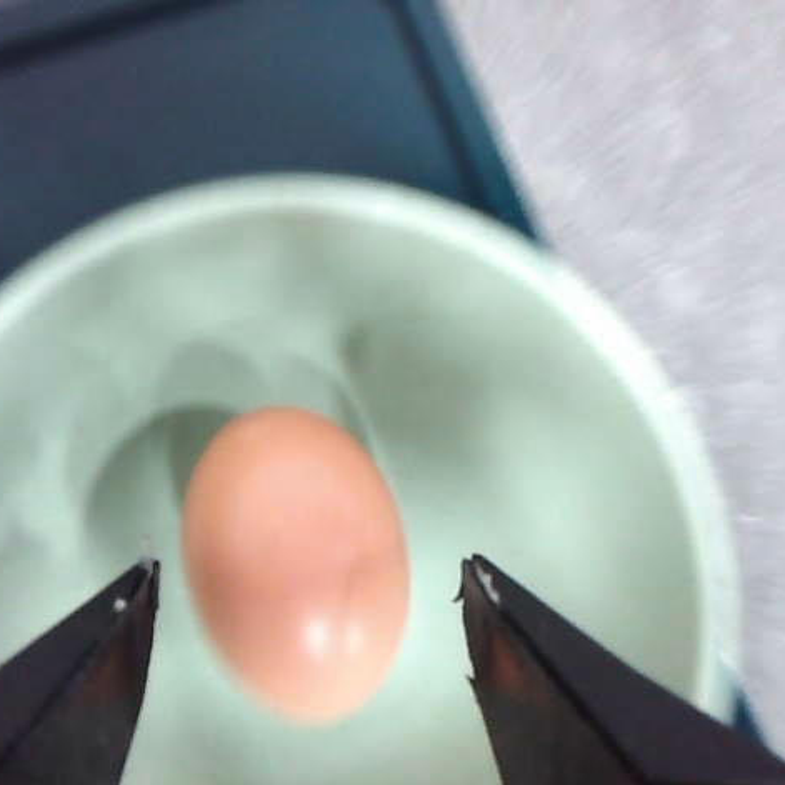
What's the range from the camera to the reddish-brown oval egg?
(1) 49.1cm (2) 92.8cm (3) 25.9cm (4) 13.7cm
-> 4
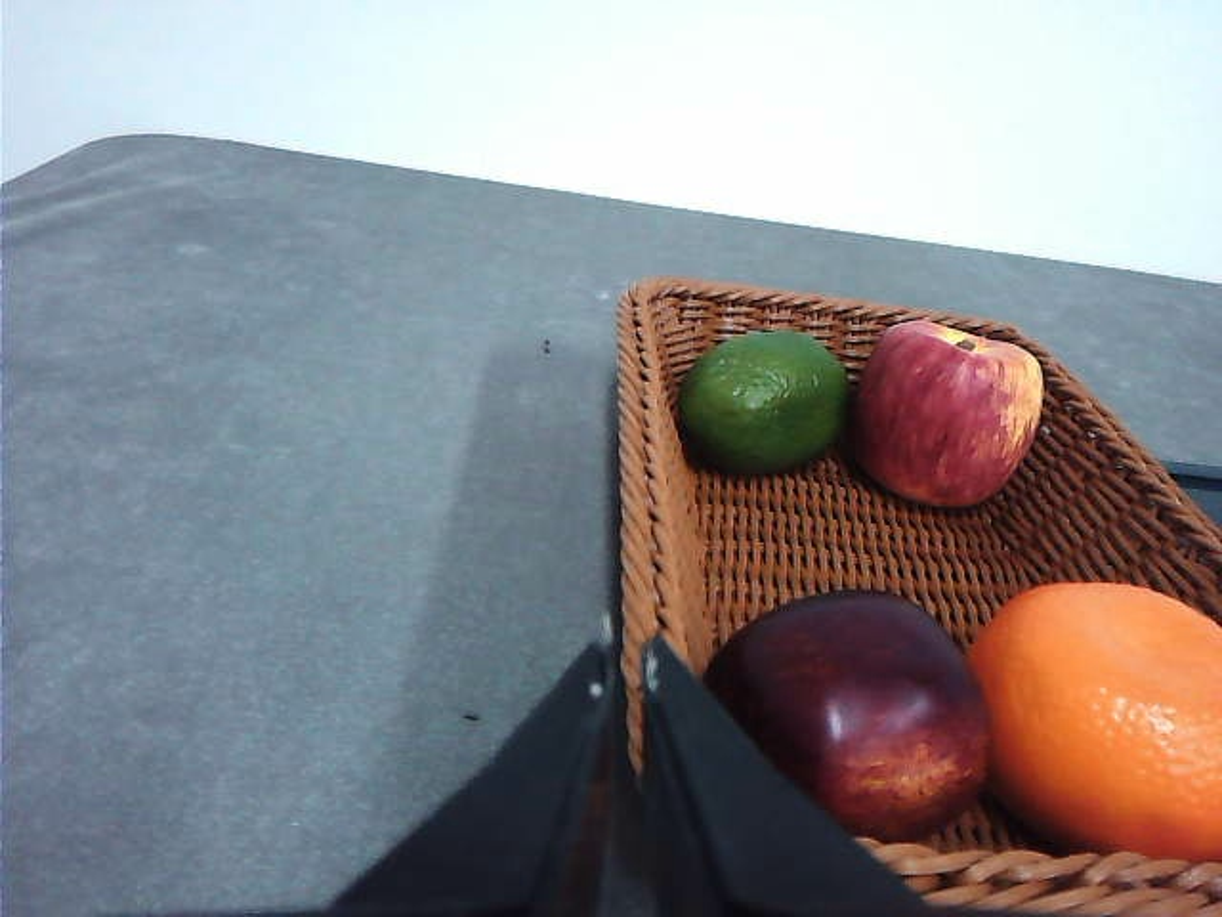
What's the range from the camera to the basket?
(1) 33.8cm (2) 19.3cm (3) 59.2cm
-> 1
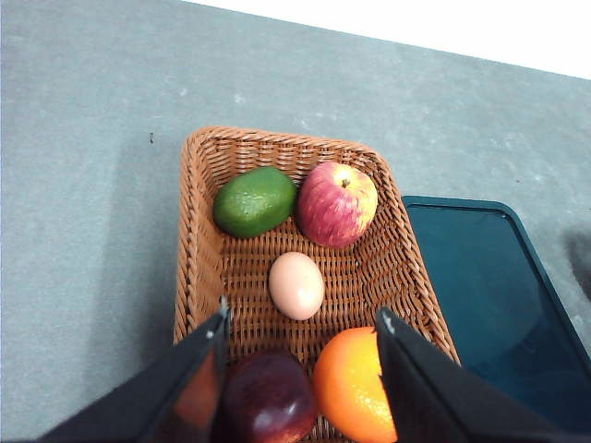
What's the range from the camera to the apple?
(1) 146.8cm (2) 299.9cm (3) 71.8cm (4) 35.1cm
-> 4
